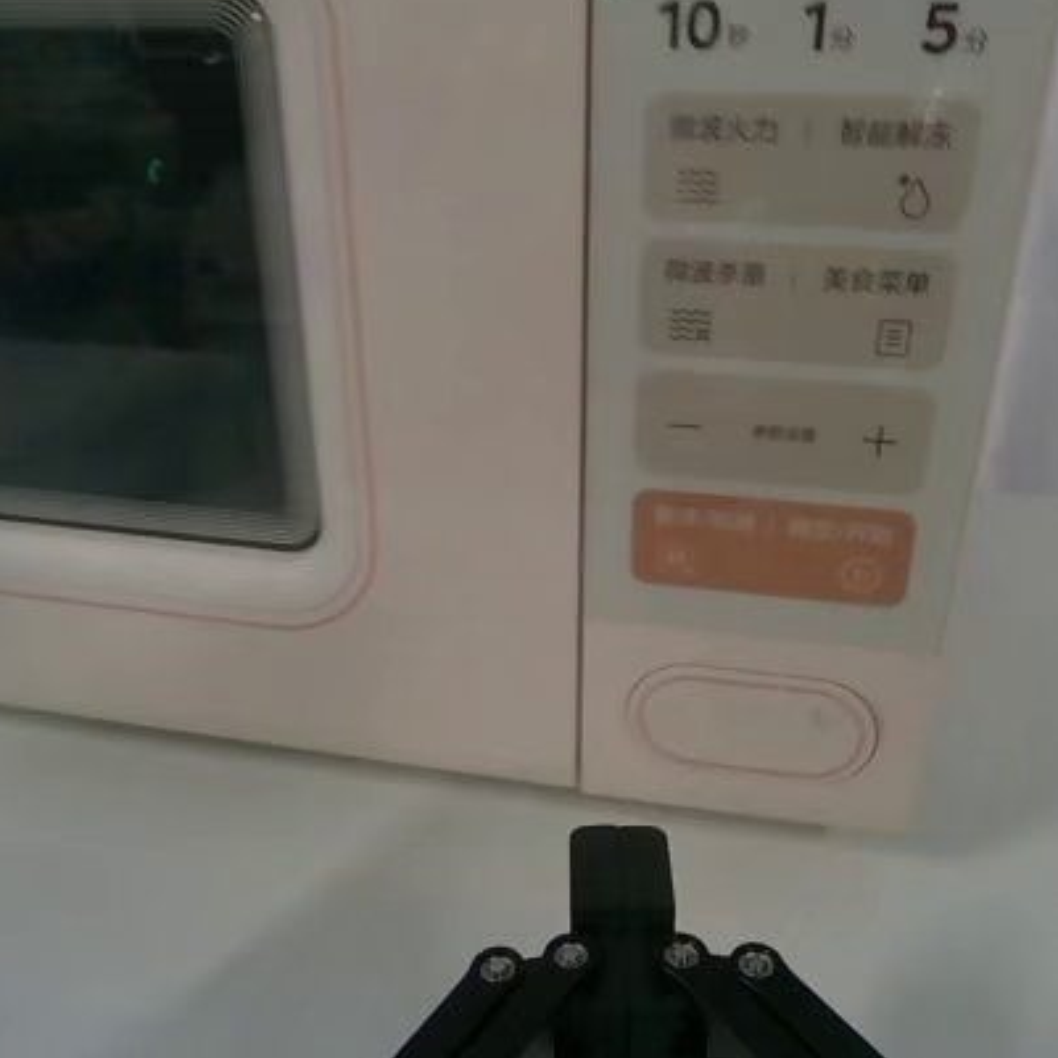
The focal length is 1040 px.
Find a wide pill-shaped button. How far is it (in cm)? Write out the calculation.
Position in the image: (753, 721)
Edge pixels: (628, 711), (877, 736)
Apparent size = sqrt((877 - 628)^2 + (736 - 711)^2) = 250 px
True size ≈ 5.7 cm
Distance from the camera = focal length * true size / apparent size = 1040 * 5.7 / 250 = 23.7 cm
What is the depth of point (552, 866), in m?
0.256
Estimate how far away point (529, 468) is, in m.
0.224
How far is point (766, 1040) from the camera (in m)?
0.127
